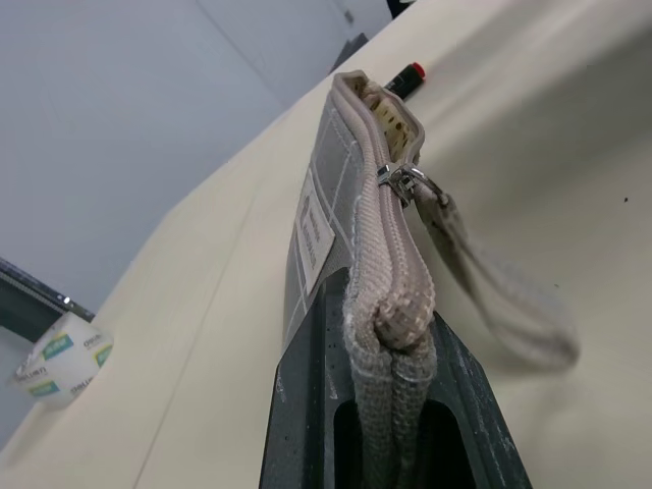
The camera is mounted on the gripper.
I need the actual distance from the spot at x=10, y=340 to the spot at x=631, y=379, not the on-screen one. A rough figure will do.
41 in
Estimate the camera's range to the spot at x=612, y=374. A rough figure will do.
4 in
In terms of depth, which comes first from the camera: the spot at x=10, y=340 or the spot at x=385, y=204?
the spot at x=385, y=204
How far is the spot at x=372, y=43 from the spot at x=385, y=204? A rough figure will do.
25 in
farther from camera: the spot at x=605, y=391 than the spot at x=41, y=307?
no
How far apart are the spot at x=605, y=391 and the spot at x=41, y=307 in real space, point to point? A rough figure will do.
39 in
